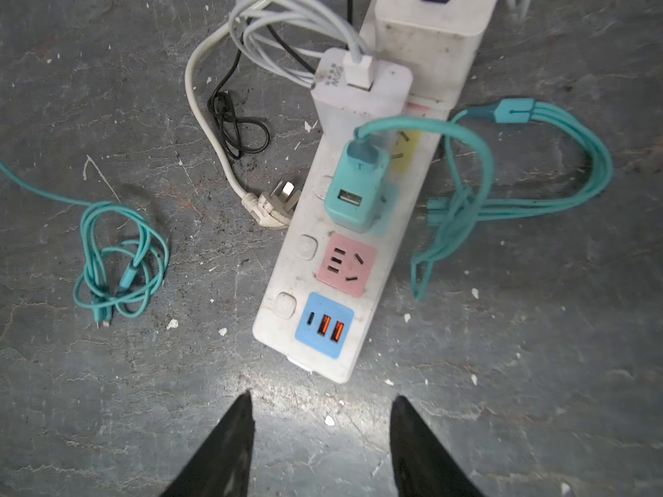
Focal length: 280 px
depth of the single power strip at pixel [286, 278]
Tell me briefly.
20.0 cm or so.
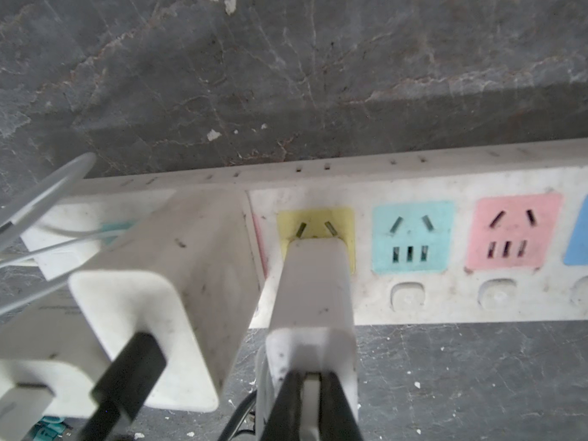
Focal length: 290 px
depth of the power strip at pixel [532, 296]
Tell me briefly.
12.8 cm or so.
